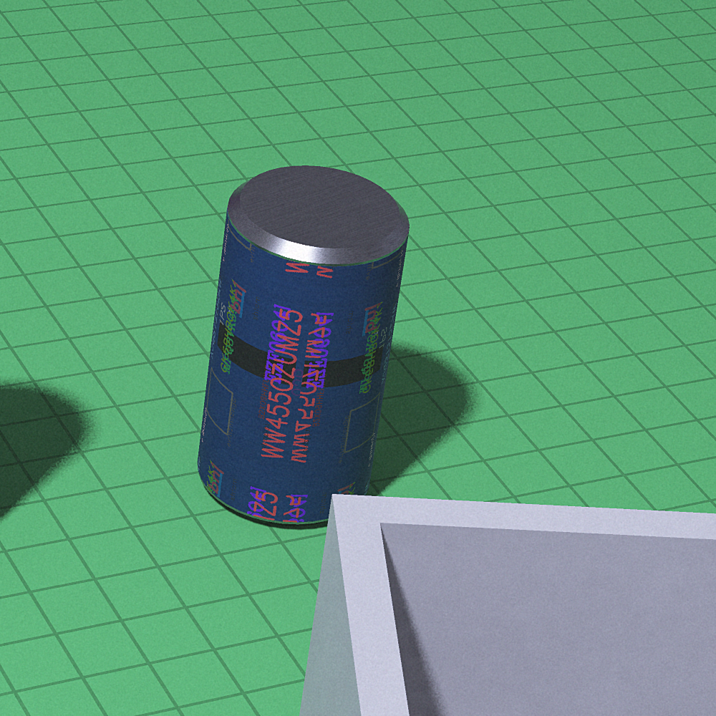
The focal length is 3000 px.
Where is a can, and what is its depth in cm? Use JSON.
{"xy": [300, 342], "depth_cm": 107.0}
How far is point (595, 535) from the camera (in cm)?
84.8
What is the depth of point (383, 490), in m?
1.147
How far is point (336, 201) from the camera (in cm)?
108.2
